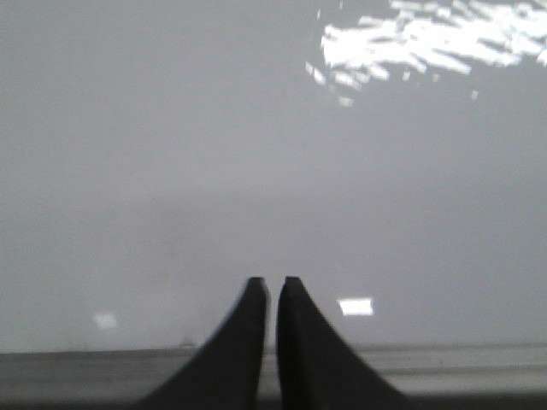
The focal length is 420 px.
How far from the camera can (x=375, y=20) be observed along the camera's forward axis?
18.7 cm

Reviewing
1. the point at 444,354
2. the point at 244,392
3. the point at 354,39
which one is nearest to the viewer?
the point at 244,392

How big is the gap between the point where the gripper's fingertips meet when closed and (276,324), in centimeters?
0.4

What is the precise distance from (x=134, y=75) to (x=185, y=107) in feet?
0.09

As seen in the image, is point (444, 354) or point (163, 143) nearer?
point (444, 354)

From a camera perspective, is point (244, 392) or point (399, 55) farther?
point (399, 55)

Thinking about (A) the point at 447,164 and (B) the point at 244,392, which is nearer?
(B) the point at 244,392

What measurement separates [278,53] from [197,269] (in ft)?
0.33

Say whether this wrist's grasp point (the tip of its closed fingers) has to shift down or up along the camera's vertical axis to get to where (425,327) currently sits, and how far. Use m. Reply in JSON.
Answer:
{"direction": "down", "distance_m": 0.022}

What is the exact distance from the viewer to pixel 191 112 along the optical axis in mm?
189

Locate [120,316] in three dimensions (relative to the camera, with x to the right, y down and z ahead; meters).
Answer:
(-0.064, 0.054, 0.179)

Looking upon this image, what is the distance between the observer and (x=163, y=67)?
19.2cm

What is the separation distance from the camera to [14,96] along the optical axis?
196mm

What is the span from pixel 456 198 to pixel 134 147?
140mm

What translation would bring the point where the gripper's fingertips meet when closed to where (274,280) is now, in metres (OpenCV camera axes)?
(0.001, 0.006, 0.060)

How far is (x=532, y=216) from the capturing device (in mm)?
170

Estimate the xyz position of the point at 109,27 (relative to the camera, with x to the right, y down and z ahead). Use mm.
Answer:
(-76, -74, 196)

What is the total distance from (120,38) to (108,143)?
49mm

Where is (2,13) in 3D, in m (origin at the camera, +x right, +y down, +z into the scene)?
(-0.129, -0.083, 0.201)

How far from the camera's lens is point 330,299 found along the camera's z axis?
0.17 metres

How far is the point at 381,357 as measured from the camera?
16.8 centimetres

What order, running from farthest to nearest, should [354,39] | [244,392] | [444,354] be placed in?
[354,39], [444,354], [244,392]

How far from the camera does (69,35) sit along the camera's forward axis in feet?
0.65

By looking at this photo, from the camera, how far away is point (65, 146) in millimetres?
191

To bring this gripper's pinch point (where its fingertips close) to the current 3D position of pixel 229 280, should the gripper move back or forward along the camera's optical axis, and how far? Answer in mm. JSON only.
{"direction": "forward", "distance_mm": 61}

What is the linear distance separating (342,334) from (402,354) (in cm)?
2.4

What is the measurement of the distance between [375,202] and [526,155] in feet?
0.21
